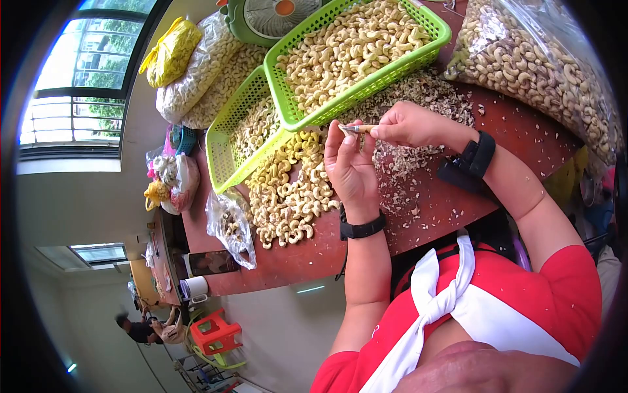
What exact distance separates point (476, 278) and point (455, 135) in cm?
16.8

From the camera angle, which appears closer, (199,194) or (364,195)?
(364,195)

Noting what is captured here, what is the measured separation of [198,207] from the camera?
79.0 cm

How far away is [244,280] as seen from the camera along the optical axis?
0.599 meters

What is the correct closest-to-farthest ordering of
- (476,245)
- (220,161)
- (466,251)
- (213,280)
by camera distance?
1. (466,251)
2. (476,245)
3. (220,161)
4. (213,280)

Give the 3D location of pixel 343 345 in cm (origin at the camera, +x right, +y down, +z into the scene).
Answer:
(2.8, 21.1, 23.0)

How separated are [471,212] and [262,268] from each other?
0.532 metres

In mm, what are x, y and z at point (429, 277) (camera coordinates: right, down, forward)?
(138, 104, 220)

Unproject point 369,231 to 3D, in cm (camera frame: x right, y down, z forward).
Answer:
(6.9, 5.1, 29.5)

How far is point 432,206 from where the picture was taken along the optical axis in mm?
299

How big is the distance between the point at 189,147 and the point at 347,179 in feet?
2.858

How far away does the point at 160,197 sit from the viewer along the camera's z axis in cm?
64.9

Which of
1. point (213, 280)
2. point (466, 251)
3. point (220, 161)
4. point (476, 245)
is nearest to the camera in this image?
point (466, 251)

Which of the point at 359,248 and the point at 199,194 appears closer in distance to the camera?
the point at 359,248

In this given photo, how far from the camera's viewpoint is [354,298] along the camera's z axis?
1.056ft

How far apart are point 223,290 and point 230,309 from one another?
1.420 metres

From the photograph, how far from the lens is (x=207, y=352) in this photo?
4.476 ft

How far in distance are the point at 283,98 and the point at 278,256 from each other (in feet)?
1.250

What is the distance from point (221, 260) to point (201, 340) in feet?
5.236

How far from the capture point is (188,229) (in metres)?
0.869

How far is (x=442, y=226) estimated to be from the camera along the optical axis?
0.290 m

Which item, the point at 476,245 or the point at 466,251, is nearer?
the point at 466,251

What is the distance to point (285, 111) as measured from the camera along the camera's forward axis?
0.367m
